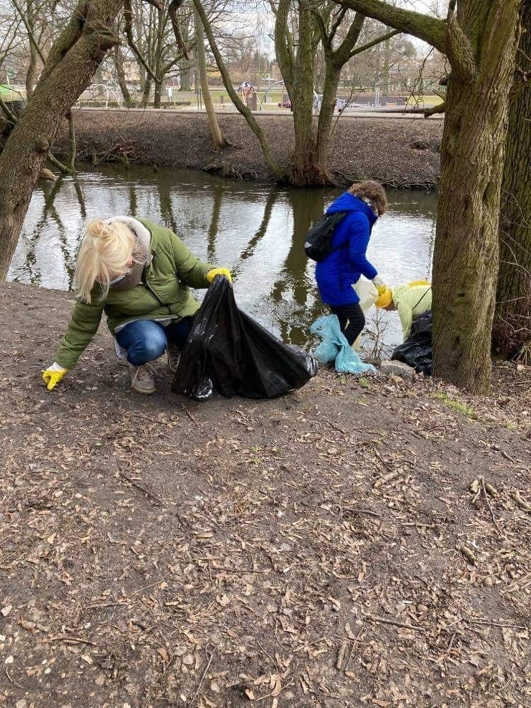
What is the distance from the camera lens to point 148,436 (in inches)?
126

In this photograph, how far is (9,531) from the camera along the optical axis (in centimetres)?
251

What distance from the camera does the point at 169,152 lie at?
806 inches

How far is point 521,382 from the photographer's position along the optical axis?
16.3 feet

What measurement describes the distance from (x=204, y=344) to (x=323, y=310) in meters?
4.73

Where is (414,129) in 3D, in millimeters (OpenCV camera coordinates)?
(5013, -7546, 18922)

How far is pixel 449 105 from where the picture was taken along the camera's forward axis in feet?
12.7

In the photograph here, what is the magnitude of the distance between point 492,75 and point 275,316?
4.55m

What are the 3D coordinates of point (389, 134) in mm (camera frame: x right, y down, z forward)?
(4141, -7297, 18766)

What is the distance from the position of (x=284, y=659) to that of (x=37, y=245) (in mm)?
9899

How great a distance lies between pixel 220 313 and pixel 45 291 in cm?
436

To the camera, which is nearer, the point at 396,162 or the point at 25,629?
the point at 25,629

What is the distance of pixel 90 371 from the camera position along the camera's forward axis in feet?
12.8

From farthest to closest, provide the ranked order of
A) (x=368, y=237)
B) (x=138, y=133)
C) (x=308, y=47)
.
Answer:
(x=138, y=133) → (x=308, y=47) → (x=368, y=237)

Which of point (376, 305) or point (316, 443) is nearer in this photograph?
point (316, 443)

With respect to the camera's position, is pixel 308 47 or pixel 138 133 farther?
pixel 138 133

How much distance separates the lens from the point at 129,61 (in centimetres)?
1346

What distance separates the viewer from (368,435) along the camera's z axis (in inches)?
132

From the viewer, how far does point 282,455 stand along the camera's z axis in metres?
3.13

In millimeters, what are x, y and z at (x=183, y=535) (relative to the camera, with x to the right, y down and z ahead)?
(-370, 818, 2547)

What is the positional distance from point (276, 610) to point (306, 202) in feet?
44.5

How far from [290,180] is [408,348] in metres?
12.0

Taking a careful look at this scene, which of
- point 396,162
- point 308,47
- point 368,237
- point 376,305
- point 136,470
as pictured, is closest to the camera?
point 136,470
